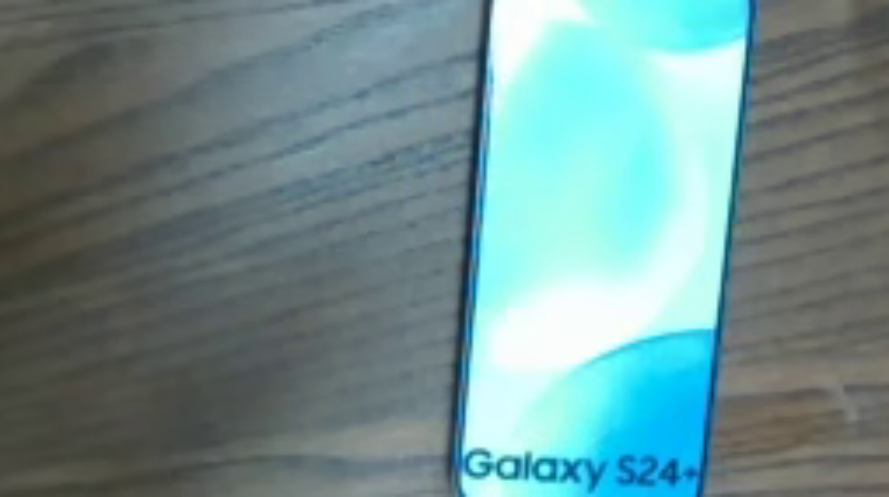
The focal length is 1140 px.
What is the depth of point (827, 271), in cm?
34.0
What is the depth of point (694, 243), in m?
0.327
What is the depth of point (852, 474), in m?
0.348
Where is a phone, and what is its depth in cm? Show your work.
Position in the image: (614, 40)
Edges: (475, 230), (726, 250)
Apparent size = sqrt((726 - 475)**2 + (250 - 230)**2) = 252 px
Actual size ~ 7.4 cm
Depth = focal length * actual size / apparent size = 1140 * 7.4 / 252 = 33.5 cm
